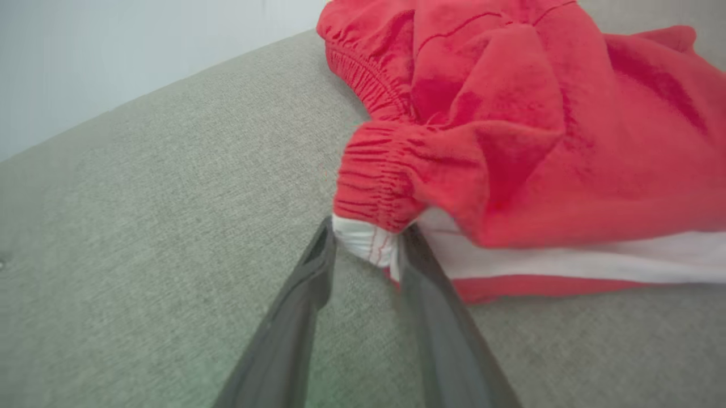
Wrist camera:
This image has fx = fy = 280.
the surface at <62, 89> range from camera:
32.0 cm
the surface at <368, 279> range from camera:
11.1 cm
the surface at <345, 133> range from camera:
16.2 cm
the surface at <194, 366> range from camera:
9.5 cm
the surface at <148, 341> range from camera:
10.0 cm
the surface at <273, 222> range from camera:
12.8 cm
